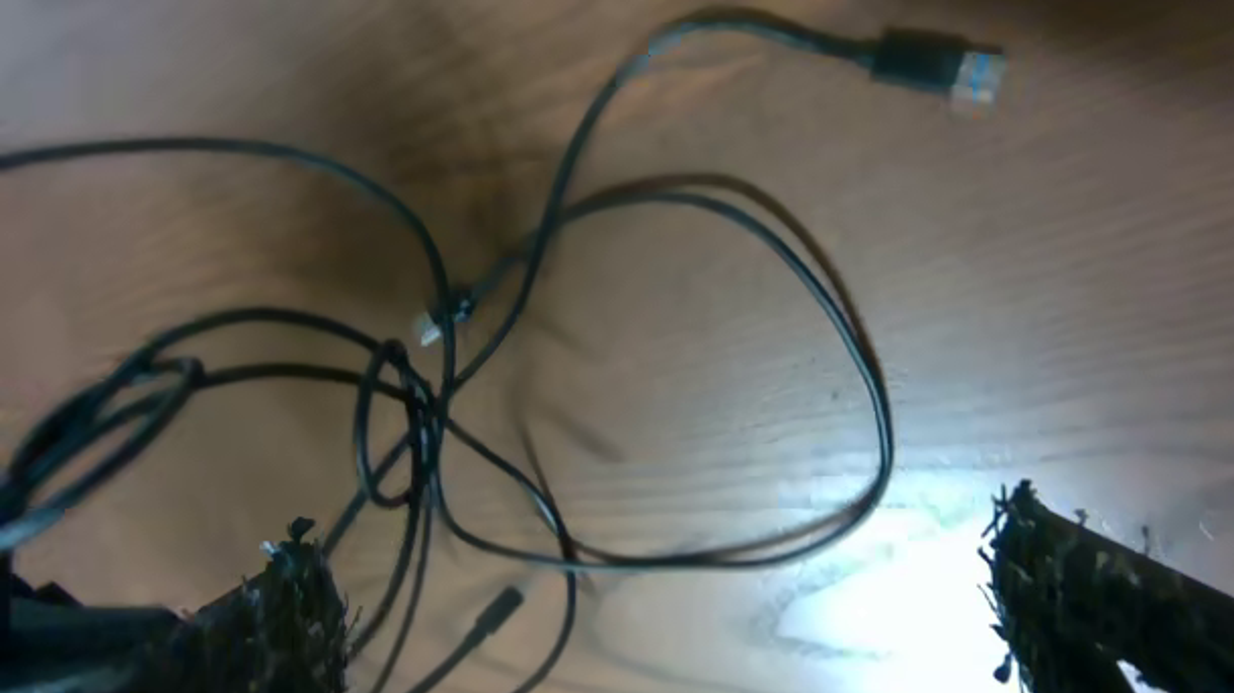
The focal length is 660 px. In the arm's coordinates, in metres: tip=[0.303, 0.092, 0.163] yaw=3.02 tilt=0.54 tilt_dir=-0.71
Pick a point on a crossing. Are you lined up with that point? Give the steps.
Crossing: pixel (438, 323)
Going straight down, the gripper lands at: (848, 388)
Offset right in the image ≈ -0.201 m
Offset up in the image ≈ 0.016 m
Image right, in the arm's axes = (cos(yaw), sin(yaw)) = (cos(3.02), sin(3.02)) = (-0.993, 0.121)
Image up, in the arm's axes = (-sin(yaw), cos(yaw)) = (-0.121, -0.993)
Move = offset right · image right + offset up · image up = -0.201 · (-0.993, 0.121) + 0.016 · (-0.121, -0.993) = (0.198, -0.040) m
Goal = tip + move = (0.303, 0.092) + (0.198, -0.040) = (0.501, 0.052) m
Length of the move = √(0.198² + (-0.040)²) = 0.202 m
Lined up (within 0.02 m)? 0.202 ≥ 0.02, so no
